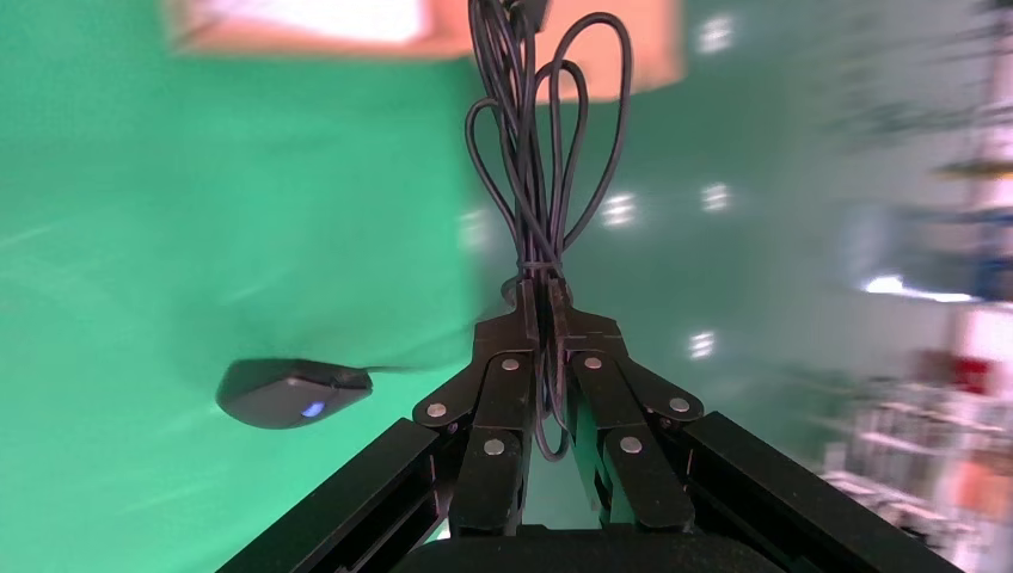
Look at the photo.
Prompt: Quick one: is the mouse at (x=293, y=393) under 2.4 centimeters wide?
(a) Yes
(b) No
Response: (b) No

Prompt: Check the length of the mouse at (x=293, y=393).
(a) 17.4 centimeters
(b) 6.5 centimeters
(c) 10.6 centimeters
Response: (c) 10.6 centimeters

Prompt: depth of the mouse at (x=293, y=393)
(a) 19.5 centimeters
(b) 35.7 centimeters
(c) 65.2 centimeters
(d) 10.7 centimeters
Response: (b) 35.7 centimeters

